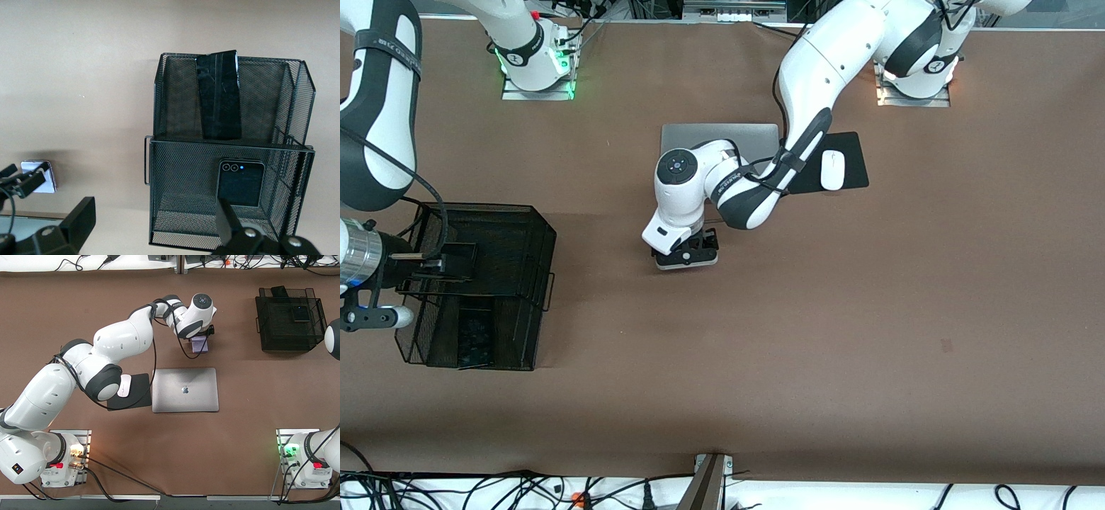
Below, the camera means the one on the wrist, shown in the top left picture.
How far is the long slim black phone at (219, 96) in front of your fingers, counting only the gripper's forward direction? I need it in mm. around 205 millimetres
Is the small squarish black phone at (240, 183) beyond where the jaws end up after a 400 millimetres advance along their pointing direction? no
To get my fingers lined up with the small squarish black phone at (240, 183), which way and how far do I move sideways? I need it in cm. 12.5 centimetres right
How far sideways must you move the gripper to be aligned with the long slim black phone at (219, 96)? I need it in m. 0.096 metres right
